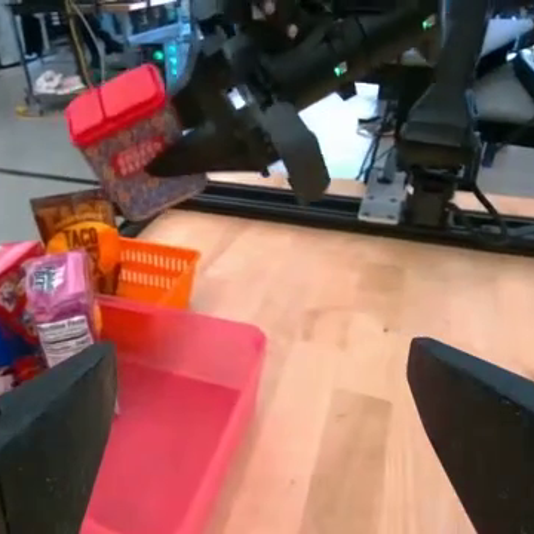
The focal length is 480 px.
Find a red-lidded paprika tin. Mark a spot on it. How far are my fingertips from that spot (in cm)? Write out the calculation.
Where the fingertips would meet: at (260, 355), depth ~ 11.0 cm
Red-lidded paprika tin: at (120, 117), depth ~ 27.8 cm
Ahead = object depth - fingertip depth = 27.8 - 11.0 = 16.8 cm
Right of the fingertips ~ -6.5 cm
Down from the fingertips ~ -10.8 cm
Straight-line distance = sqrt(ahead**2 + right**2 + down**2) = sqrt(16.8**2 + (-6.5)**2 + (-10.8)**2) = 21.0 cm
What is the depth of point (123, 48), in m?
4.58
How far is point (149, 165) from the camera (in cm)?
30.7
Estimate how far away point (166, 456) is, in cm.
36.0
